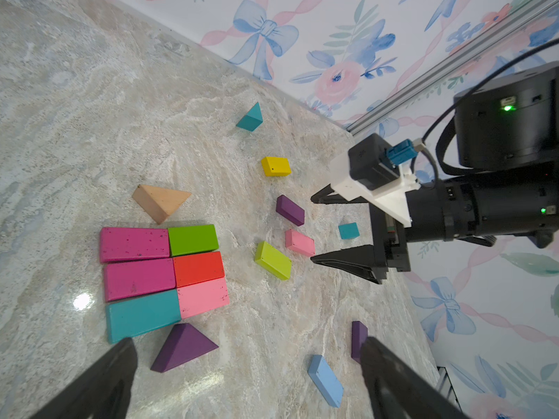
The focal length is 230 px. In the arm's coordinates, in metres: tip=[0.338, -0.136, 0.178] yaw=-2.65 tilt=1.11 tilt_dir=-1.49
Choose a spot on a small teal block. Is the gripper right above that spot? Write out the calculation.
Small teal block: pixel (135, 316)
Where the gripper would land: (135, 348)
Gap right in the picture ≈ -0.009 m
Gap up in the picture ≈ 0.023 m
Picture right, in the arm's axes = (cos(yaw), sin(yaw)) = (cos(-2.65), sin(-2.65)) = (-0.882, -0.472)
Picture up, in the arm's axes = (-sin(yaw), cos(yaw)) = (0.472, -0.882)
Move = gap right × picture right + gap up × picture up = -0.009 × (-0.882, -0.472) + 0.023 × (0.472, -0.882) = (0.019, -0.016) m
New position = tip + move = (0.338, -0.136) + (0.019, -0.016) = (0.357, -0.152) m
Distance to move = √(0.019² + (-0.016)²) = 0.025 m
Lined up (within 0.02 m)? 0.025 ≥ 0.02, so no
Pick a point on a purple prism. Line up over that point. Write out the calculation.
Purple prism: pixel (186, 345)
Where the gripper would land: (135, 348)
Gap right in the picture ≈ 0.035 m
Gap up in the picture ≈ 0.002 m
Picture right, in the arm's axes = (cos(yaw), sin(yaw)) = (cos(-2.65), sin(-2.65)) = (-0.882, -0.472)
Picture up, in the arm's axes = (-sin(yaw), cos(yaw)) = (0.472, -0.882)
Move = gap right × picture right + gap up × picture up = 0.035 × (-0.882, -0.472) + 0.002 × (0.472, -0.882) = (-0.030, -0.018) m
New position = tip + move = (0.338, -0.136) + (-0.030, -0.018) = (0.308, -0.154) m
Distance to move = √((-0.030)² + (-0.018)²) = 0.035 m
Lined up before the move (within 0.02 m)? 0.035 ≥ 0.02, so no
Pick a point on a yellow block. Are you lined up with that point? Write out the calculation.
Yellow block: pixel (274, 164)
Where the gripper would land: (135, 348)
Gap right in the picture ≈ 0.172 m
Gap up in the picture ≈ 0.268 m
Picture right, in the arm's axes = (cos(yaw), sin(yaw)) = (cos(-2.65), sin(-2.65)) = (-0.882, -0.472)
Picture up, in the arm's axes = (-sin(yaw), cos(yaw)) = (0.472, -0.882)
Move = gap right × picture right + gap up × picture up = 0.172 × (-0.882, -0.472) + 0.268 × (0.472, -0.882) = (-0.025, -0.318) m
New position = tip + move = (0.338, -0.136) + (-0.025, -0.318) = (0.313, -0.454) m
Distance to move = √((-0.025)² + (-0.318)²) = 0.319 m
Lined up (within 0.02 m)? 0.319 ≥ 0.02, so no
